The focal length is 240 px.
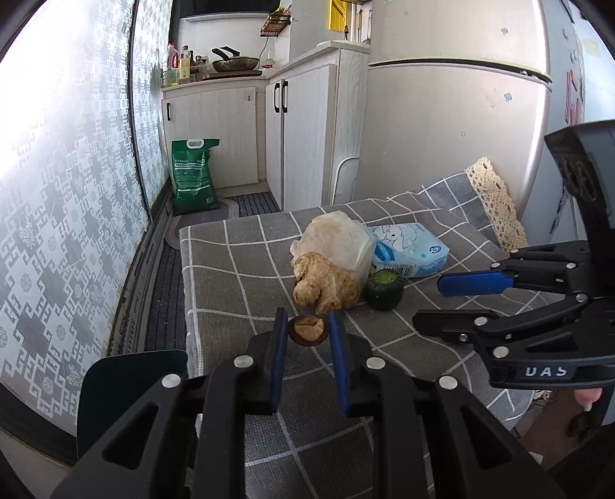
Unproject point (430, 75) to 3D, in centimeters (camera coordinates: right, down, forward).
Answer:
(19.2, -27.4, 27.3)

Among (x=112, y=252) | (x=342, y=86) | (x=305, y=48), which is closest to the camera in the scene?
(x=342, y=86)

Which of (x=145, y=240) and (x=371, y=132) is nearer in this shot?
(x=371, y=132)

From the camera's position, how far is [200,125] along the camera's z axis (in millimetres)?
1107

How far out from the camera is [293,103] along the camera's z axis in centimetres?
73.3

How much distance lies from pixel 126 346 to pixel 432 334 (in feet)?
2.182

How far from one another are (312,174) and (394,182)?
0.306 metres

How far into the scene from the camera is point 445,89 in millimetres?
258

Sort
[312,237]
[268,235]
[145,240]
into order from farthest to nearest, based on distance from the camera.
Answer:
1. [145,240]
2. [268,235]
3. [312,237]

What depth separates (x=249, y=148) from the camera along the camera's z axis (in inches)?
50.69

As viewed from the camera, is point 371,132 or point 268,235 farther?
point 371,132

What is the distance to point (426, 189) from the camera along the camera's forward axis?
28.9cm

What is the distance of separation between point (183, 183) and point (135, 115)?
47.9 centimetres

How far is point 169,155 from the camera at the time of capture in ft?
3.686

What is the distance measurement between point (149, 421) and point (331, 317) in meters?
0.092

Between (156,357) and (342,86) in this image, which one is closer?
(156,357)

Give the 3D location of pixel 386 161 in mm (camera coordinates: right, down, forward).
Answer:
(157, -176, 447)

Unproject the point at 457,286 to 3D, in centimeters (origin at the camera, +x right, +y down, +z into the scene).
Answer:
(11.0, 2.7, 15.3)

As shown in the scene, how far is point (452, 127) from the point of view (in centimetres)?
27.1

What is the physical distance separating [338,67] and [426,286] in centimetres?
52.4

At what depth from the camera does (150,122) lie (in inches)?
36.86

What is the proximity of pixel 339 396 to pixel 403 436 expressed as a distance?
3.1cm

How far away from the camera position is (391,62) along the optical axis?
0.344 meters
